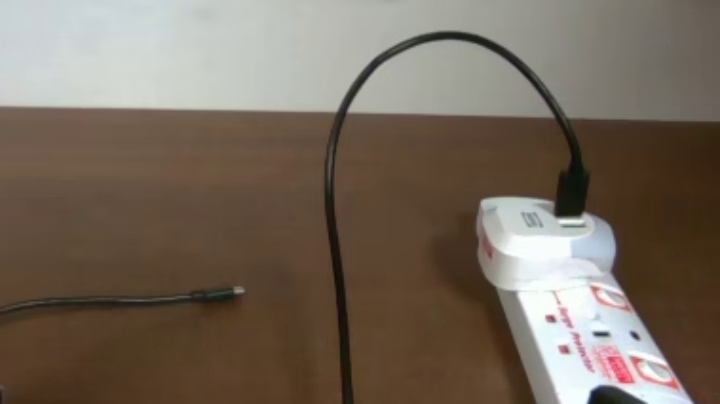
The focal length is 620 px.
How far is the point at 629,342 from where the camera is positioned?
0.33 metres

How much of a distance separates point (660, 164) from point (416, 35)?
0.24 m

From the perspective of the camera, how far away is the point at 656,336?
37.5 cm

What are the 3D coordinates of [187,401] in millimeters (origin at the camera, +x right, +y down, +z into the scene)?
(-87, 100, 303)

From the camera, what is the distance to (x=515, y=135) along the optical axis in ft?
1.98

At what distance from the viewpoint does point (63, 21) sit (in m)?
0.55

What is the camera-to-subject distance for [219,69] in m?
0.59

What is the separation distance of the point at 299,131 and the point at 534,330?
0.32 meters

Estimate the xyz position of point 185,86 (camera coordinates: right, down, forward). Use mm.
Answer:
(-175, -116, 597)

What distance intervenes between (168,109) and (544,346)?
0.44 m

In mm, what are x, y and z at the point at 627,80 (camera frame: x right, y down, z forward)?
(262, -121, 639)

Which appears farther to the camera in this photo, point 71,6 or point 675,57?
point 675,57

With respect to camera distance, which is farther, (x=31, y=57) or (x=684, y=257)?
(x=31, y=57)

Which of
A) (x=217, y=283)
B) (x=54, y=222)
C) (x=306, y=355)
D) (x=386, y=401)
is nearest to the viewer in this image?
(x=386, y=401)

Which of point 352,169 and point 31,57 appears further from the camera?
point 31,57

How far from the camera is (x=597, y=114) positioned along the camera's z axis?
0.66 meters

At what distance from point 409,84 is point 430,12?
7.3cm

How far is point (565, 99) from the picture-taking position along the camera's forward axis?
25.29 inches

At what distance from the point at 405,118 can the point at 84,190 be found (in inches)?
12.43

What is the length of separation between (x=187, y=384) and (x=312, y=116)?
35.5cm

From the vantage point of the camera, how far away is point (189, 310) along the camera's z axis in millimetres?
360

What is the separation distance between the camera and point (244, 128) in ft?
1.92

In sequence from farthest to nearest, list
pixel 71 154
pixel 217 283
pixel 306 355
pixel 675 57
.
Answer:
1. pixel 675 57
2. pixel 71 154
3. pixel 217 283
4. pixel 306 355
